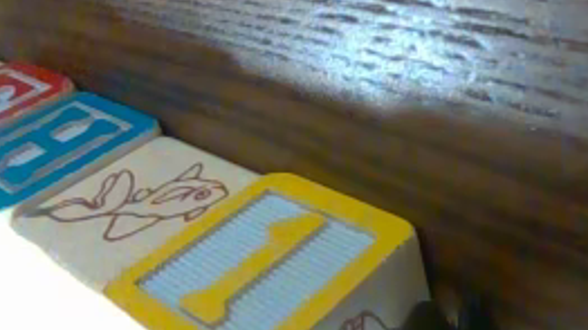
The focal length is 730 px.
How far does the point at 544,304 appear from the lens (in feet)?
0.28

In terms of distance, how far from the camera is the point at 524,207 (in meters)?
0.08

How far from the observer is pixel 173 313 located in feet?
0.31

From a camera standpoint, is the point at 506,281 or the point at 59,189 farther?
the point at 59,189

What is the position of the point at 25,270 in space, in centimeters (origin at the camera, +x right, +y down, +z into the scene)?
(-4.1, 1.6, 13.0)

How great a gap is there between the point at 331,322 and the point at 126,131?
0.218 ft

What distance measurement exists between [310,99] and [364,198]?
0.01 m

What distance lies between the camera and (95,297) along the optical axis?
0.10 meters

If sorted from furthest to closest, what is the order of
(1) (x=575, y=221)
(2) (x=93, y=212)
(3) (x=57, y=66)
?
(3) (x=57, y=66) > (2) (x=93, y=212) > (1) (x=575, y=221)

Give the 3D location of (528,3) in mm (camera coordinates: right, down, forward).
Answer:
(21, -15, 63)

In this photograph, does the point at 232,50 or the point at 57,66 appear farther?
the point at 57,66

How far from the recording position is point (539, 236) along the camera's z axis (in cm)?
7.9

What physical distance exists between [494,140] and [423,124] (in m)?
0.01

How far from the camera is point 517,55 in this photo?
6.8cm

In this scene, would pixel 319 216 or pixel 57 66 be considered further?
pixel 57 66

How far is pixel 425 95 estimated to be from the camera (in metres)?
0.08

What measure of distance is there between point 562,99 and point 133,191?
7.8cm

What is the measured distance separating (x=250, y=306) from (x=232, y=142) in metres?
0.04

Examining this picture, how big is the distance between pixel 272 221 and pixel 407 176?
0.02 m

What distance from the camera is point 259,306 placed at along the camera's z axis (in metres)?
0.09

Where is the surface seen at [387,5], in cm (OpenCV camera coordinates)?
(1.0, -1.7, 7.7)

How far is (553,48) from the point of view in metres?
0.06

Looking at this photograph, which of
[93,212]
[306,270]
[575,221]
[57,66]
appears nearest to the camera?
[575,221]
